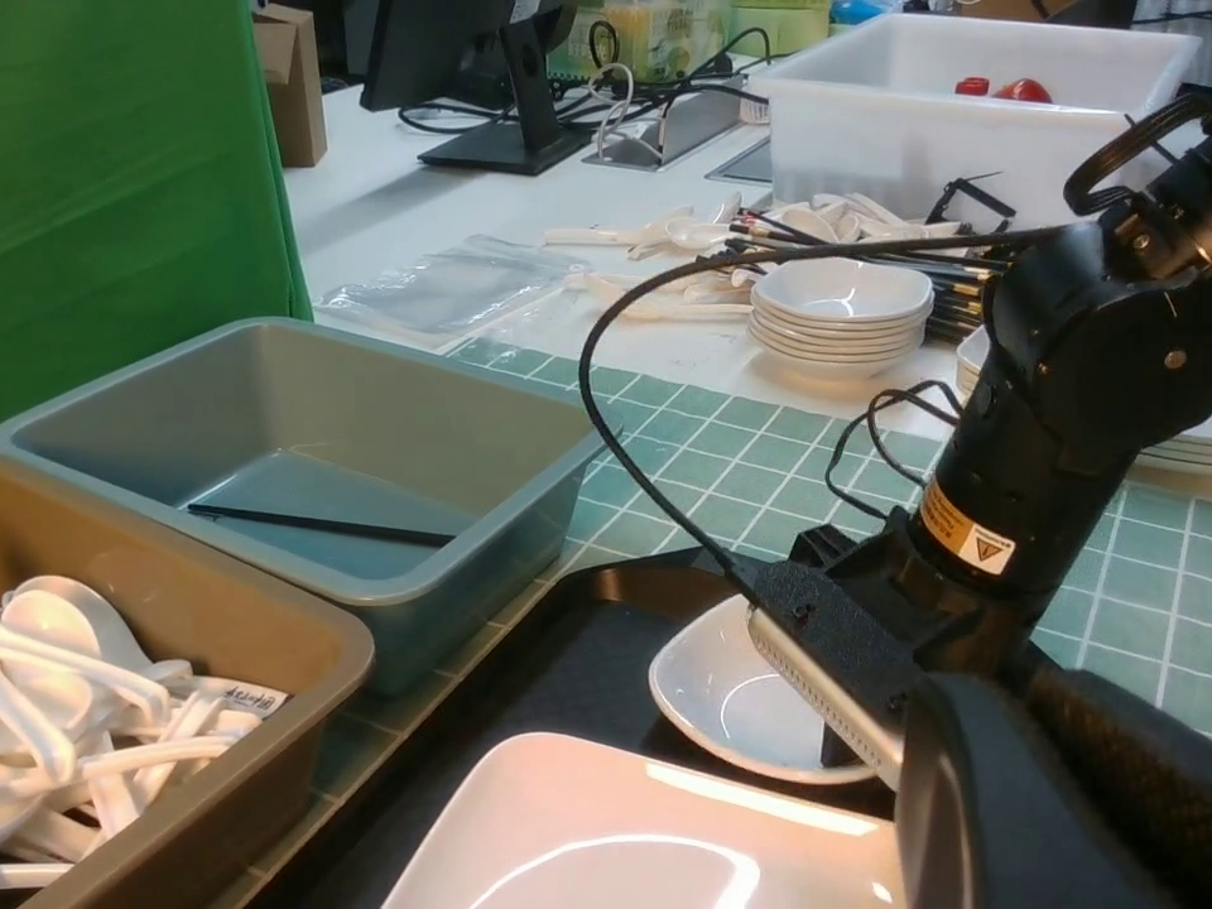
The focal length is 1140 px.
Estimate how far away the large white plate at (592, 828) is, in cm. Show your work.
Real size ≈ 18.5 cm
Edges: (437, 821), (880, 821)
Size in pixels = 880 - 437 = 443 px
Depth = focal length · real size / size in pixels = 1140 · 18.5 / 443 = 47.6 cm
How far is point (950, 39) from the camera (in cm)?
151.3
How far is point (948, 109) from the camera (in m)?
1.132
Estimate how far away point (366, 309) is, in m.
1.034
